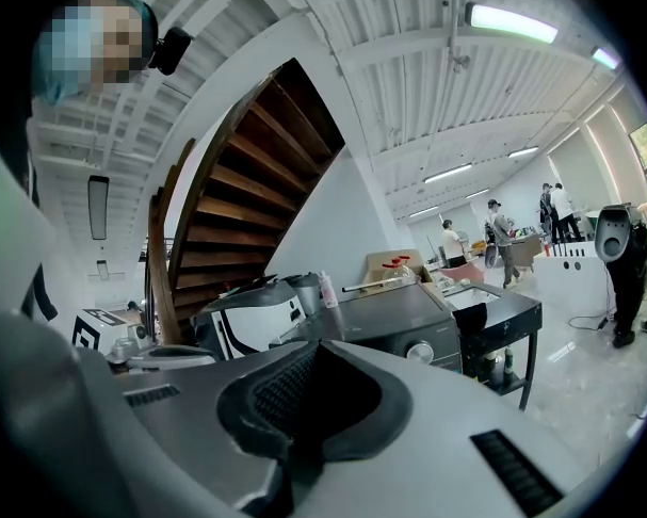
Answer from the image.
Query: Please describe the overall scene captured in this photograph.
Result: The photograph shows a wide, distorted view of a bright indoor workspace with white walls, a ribbed white ceiling and long ceiling lights. A dark wooden staircase rises on the left, and grey and white equipment fills the foreground. Several people are standing in the background on the right, and a person with a blurred face is visible at the upper left.
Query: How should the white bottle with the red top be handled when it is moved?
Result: Keep it upright and grip its body gently.
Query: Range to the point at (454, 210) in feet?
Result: 15.2
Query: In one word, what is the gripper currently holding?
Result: Nothing
